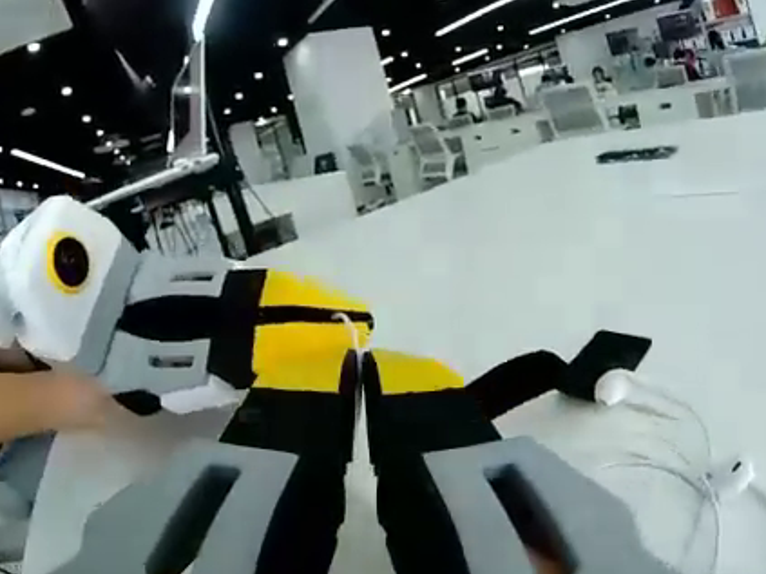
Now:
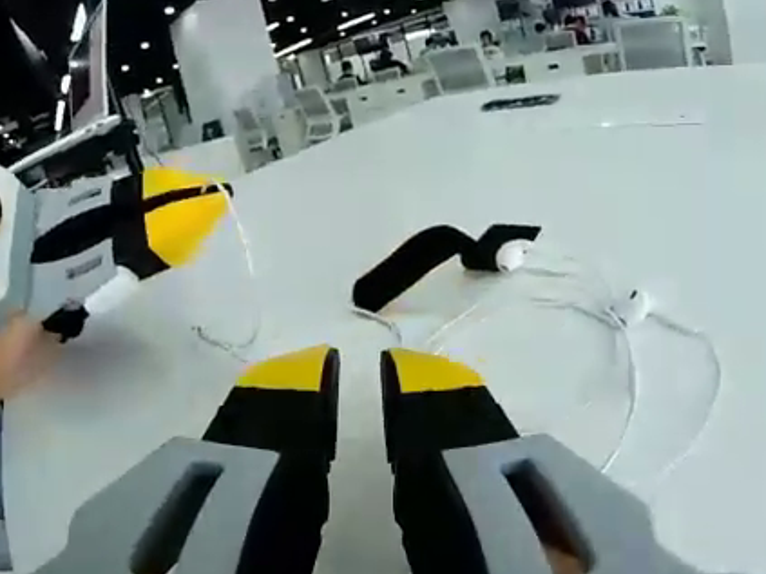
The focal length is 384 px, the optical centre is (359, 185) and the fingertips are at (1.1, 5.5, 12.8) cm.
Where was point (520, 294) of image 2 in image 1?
[615, 444]
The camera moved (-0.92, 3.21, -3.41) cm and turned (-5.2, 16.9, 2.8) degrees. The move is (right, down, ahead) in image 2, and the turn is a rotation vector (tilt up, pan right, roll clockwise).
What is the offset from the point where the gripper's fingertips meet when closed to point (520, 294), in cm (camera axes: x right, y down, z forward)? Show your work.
In image 1: (615, 444)
Lens distortion: too large to triangulate
Depth by eye ≈ 16.7 cm
Right of the camera ≈ 7.7 cm
Down from the camera ≈ 5.2 cm
Offset = (right, down, depth) − fingertips = (7.7, 5.2, 16.7) − (1.1, 5.5, 12.8) = (6.6, -0.3, 3.9) cm
If I closed now, would that point be between the fingertips? no
